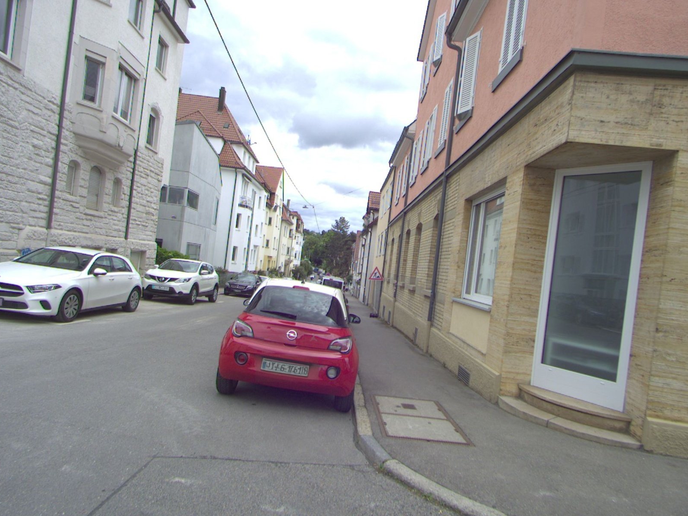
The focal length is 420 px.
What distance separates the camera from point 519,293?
5.86m

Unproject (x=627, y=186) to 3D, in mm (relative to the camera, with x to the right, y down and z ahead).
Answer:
(3450, -835, 5279)

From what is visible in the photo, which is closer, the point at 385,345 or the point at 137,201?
the point at 385,345

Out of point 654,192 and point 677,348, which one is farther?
point 654,192

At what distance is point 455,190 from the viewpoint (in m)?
9.78

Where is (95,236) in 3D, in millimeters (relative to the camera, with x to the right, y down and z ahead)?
(-9042, -760, 15241)

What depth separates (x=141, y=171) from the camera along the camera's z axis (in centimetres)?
1800

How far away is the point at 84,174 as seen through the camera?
46.8ft

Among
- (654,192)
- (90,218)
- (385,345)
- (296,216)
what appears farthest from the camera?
(296,216)

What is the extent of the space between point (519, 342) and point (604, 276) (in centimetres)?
132

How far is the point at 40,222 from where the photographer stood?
12.4m

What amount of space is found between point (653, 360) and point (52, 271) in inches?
387

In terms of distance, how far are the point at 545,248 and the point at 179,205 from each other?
98.2 ft

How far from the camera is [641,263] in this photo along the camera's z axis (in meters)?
5.10

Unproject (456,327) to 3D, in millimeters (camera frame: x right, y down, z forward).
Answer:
(2217, 1321, 8389)

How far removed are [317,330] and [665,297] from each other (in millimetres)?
3786

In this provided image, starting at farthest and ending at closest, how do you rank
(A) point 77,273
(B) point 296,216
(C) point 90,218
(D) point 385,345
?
(B) point 296,216 → (C) point 90,218 → (D) point 385,345 → (A) point 77,273

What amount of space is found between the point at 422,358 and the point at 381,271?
16.5m

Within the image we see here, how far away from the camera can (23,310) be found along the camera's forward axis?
24.2ft

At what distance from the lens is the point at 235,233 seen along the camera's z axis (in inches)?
1623

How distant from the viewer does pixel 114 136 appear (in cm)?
1460

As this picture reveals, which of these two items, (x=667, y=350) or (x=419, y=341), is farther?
(x=419, y=341)

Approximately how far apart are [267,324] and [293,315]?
0.33m
